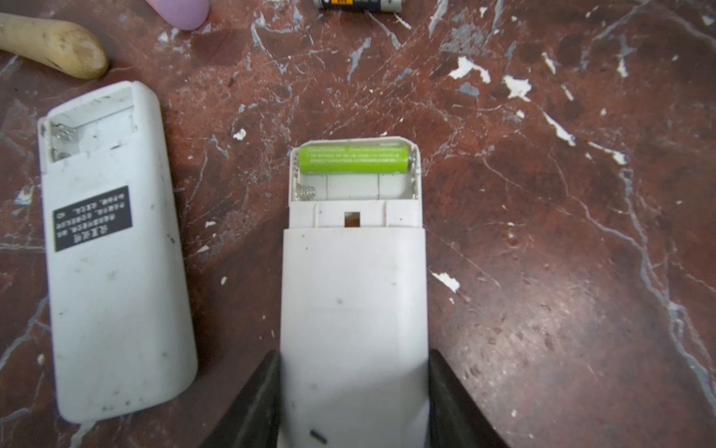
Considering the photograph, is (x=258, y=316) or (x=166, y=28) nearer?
(x=258, y=316)

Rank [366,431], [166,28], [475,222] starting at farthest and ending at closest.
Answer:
[166,28] > [475,222] > [366,431]

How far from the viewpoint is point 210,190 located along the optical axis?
12.0cm

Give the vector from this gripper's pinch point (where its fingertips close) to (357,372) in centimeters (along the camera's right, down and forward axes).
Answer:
(0.1, -0.5, -1.1)

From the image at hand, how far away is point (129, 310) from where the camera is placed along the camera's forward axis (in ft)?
0.320

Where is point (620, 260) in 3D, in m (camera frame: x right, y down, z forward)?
(0.100, 0.013, 0.095)

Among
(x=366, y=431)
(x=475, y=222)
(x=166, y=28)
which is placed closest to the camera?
(x=366, y=431)

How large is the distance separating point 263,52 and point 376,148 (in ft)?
0.266

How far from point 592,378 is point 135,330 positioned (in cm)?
17.1

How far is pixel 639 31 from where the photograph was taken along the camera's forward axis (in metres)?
0.105

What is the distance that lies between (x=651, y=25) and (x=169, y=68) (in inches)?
8.79

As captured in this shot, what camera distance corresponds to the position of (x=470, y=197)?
0.104m

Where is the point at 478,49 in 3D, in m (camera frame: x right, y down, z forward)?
(0.055, -0.073, 0.112)

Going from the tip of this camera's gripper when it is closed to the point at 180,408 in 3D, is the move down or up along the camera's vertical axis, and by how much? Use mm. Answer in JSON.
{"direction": "down", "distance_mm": 24}

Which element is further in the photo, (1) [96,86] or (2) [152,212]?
(1) [96,86]

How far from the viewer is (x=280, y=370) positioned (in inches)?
3.46

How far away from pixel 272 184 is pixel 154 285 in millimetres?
60

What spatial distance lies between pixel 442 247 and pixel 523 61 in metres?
0.084

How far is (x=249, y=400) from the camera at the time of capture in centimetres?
6.9

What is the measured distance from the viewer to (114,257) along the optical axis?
0.331 ft

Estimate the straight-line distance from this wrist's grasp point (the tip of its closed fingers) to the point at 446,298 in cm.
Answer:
4.4

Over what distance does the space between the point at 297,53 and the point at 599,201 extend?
145mm

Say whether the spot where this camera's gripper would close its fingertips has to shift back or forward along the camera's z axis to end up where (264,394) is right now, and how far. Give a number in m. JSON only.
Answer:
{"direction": "back", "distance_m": 0.020}

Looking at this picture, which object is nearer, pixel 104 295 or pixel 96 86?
pixel 104 295

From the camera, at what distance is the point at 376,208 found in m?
0.095

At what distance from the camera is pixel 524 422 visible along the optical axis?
9.2cm

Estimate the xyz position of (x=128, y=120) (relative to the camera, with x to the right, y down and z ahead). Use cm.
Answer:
(-10.6, -4.5, 11.7)
